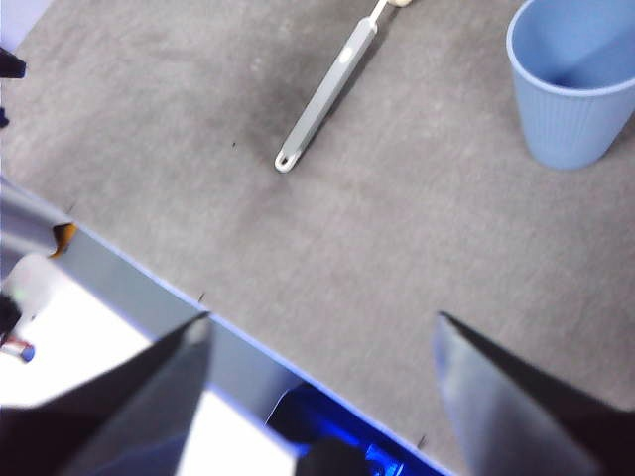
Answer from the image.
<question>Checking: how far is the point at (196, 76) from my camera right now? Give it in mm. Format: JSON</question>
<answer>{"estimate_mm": 511}</answer>
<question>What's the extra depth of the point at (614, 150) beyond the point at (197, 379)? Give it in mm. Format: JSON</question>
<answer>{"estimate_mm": 205}</answer>
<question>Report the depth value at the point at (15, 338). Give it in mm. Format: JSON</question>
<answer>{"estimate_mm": 450}</answer>
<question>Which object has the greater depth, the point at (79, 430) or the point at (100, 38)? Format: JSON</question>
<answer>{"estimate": "point at (100, 38)"}</answer>
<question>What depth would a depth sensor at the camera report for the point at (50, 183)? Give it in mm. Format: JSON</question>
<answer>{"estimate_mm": 537}</answer>
